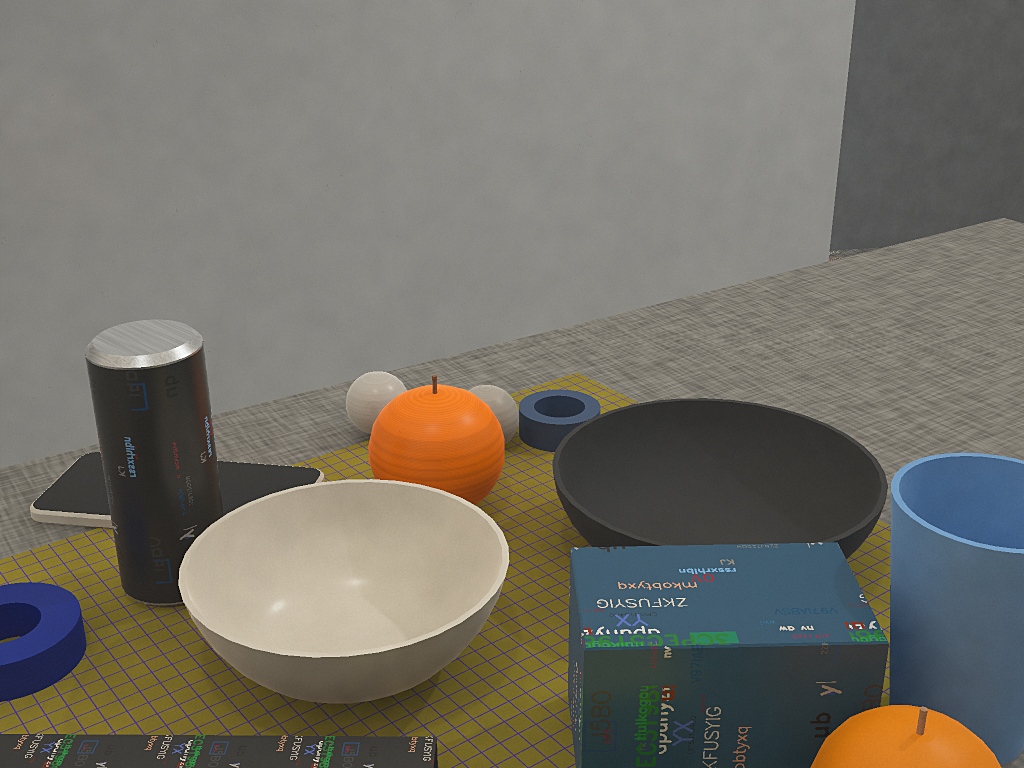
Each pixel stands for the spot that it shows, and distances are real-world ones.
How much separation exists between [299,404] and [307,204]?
10.91 inches

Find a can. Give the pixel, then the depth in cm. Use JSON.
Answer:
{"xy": [154, 449], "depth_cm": 56.8}

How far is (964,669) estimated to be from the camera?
1.569 ft

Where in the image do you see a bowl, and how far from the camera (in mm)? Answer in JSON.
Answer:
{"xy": [716, 477], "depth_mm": 698}

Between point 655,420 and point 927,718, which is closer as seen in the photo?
point 927,718

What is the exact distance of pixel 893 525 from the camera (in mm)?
488

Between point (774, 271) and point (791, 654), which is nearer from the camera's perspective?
point (791, 654)

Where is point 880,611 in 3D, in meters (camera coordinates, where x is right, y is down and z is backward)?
(0.179, 0.111, -0.602)

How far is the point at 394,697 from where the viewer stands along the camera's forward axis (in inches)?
21.42

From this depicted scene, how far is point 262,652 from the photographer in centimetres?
48.9

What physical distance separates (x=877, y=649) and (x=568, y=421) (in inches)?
12.74

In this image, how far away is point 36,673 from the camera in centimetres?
54.5

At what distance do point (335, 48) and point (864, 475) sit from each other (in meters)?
0.586

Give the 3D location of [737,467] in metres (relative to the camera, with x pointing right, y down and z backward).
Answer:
(0.127, 0.047, -0.699)

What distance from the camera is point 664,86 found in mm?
1209

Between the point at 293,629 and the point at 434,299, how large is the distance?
59.7 centimetres

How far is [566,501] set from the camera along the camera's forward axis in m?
0.605

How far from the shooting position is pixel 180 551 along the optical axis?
593 millimetres

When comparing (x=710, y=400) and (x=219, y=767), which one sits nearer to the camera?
(x=219, y=767)
